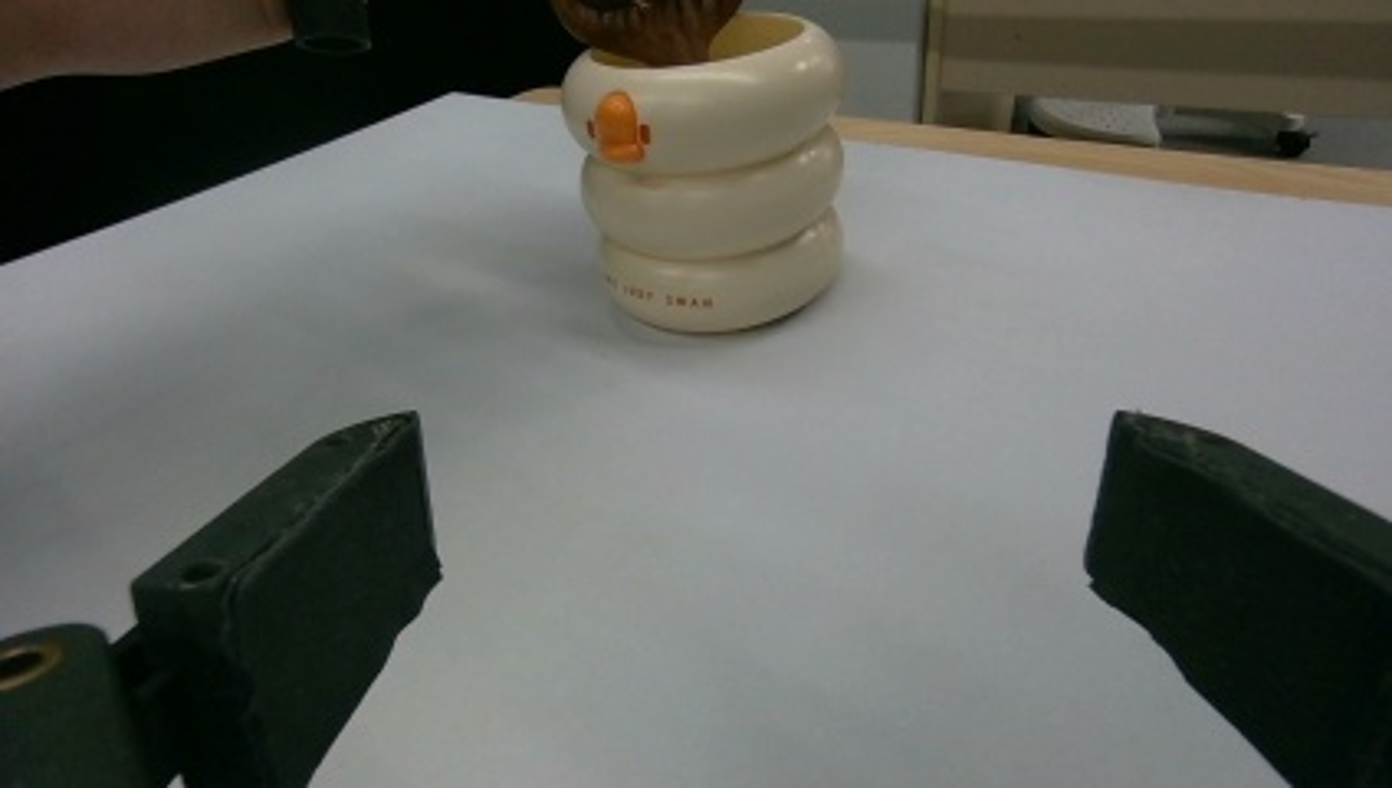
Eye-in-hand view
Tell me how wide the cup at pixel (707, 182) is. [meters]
0.098

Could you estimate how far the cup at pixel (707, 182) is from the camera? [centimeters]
24.5

